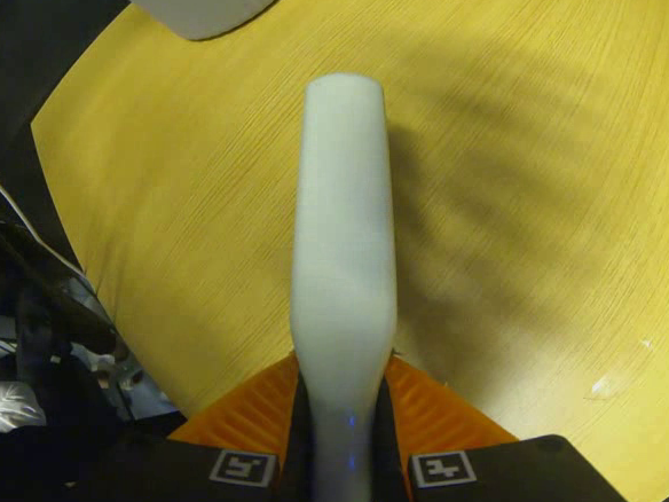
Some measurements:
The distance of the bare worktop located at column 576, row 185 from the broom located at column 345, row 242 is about 16.7 centimeters.
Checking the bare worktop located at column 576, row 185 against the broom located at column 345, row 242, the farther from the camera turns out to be the bare worktop.
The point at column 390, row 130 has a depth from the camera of 23.2 centimeters.
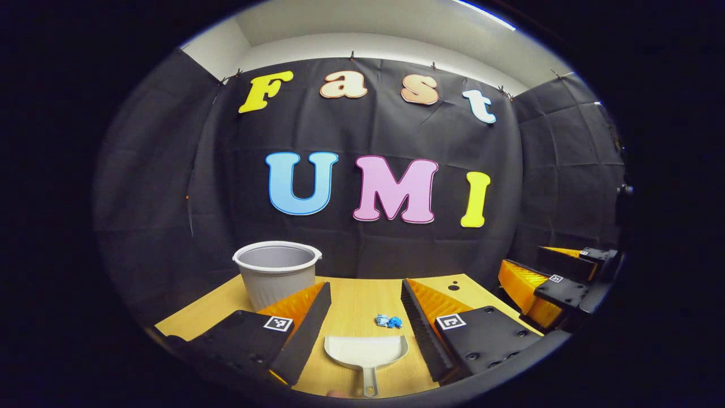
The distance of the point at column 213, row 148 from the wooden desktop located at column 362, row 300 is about 110.6 centimeters.
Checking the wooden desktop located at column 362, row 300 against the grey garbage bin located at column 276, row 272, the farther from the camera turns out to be the wooden desktop.
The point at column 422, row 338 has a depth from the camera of 6.9 centimeters.
